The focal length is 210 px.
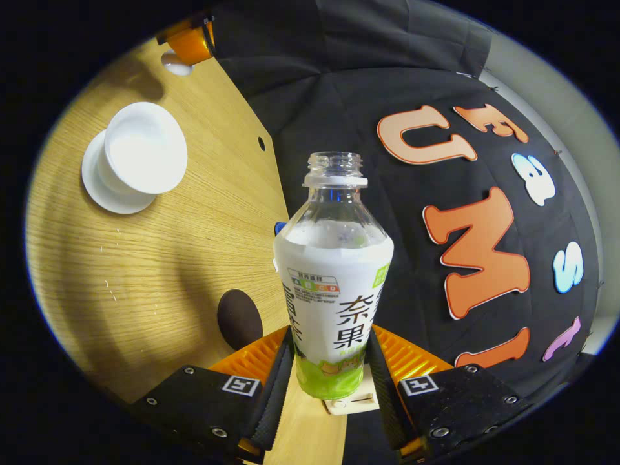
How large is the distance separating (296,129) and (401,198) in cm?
49.0

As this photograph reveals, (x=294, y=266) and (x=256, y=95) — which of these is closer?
(x=294, y=266)

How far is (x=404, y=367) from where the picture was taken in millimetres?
79

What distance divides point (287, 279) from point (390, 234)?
506mm

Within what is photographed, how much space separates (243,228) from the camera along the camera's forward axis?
0.37m

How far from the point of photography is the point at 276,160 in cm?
71.6

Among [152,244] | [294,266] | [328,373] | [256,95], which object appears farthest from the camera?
[256,95]

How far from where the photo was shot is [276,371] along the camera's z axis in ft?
0.28

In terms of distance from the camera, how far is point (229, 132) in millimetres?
427

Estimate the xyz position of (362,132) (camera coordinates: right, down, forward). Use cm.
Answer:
(17.6, -39.7, 63.4)

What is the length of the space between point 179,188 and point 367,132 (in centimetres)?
63.4

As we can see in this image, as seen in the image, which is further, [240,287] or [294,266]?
[240,287]

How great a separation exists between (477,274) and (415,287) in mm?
197

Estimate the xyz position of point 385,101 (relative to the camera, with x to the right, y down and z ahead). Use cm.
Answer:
(29.0, -60.9, 64.2)

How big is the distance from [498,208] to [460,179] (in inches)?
6.65

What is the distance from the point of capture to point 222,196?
1.090 ft

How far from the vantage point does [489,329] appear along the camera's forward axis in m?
0.38

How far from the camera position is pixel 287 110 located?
73.3 centimetres

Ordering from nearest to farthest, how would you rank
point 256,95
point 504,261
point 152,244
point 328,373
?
point 328,373 → point 152,244 → point 504,261 → point 256,95

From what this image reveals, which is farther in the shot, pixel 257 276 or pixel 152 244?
pixel 257 276

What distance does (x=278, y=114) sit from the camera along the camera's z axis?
0.74 metres

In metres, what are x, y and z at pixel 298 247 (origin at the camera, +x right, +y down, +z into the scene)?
(-0.005, 0.007, 0.087)

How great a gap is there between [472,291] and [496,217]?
0.890 feet
